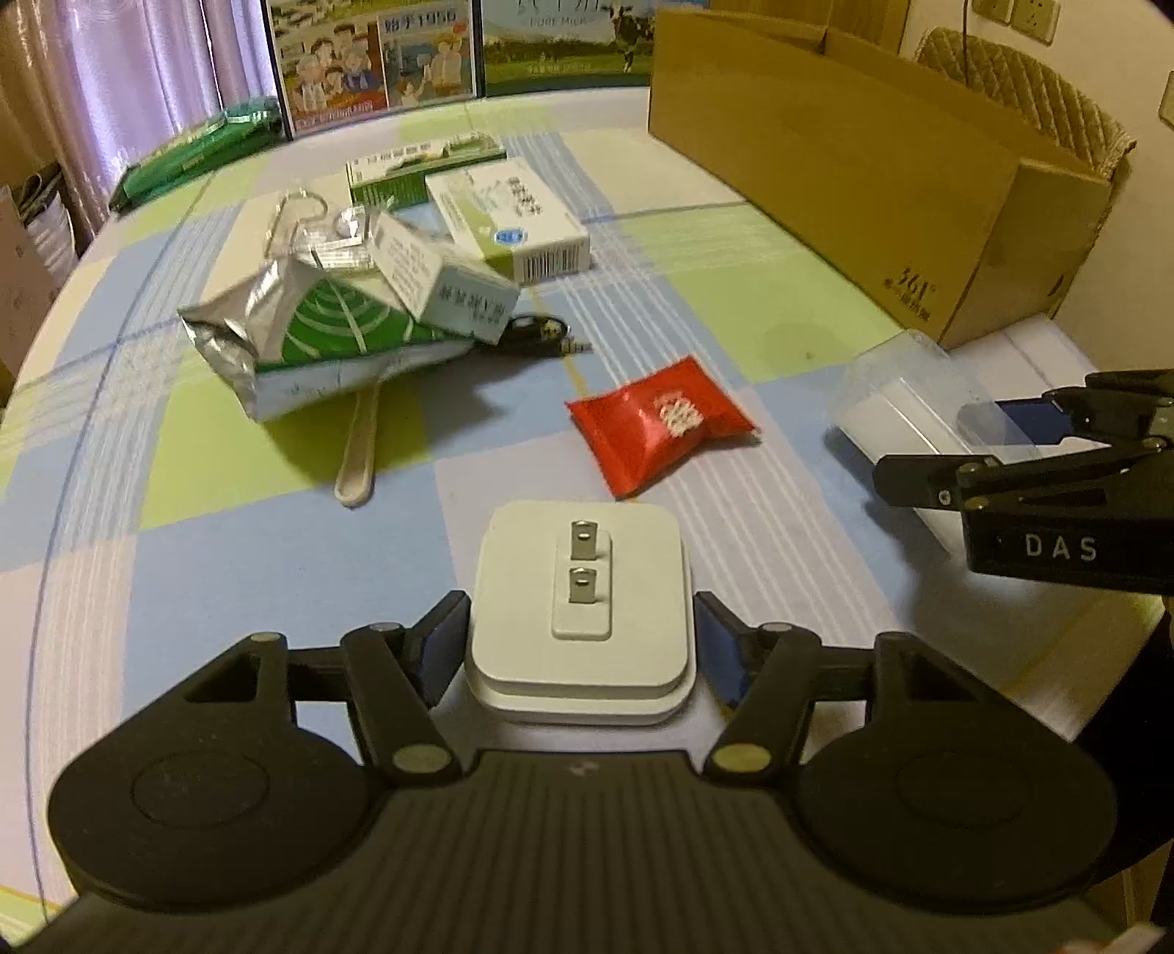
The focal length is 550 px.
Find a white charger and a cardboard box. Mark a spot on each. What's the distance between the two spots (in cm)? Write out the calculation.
White charger: at (580, 627), depth: about 13.1 cm
Cardboard box: at (499, 210), depth: about 29.5 cm
Difference across the image: about 19.8 cm
Depth difference = 29.5 - 13.1 = 16.4 cm
Total distance = sqrt(difference across the image^2 + depth difference^2) = sqrt(19.8^2 + 16.4^2) = 25.7 cm
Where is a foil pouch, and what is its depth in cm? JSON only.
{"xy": [295, 336], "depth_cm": 17.5}
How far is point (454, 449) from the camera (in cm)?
22.0
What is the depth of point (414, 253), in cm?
21.6
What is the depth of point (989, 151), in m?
0.173
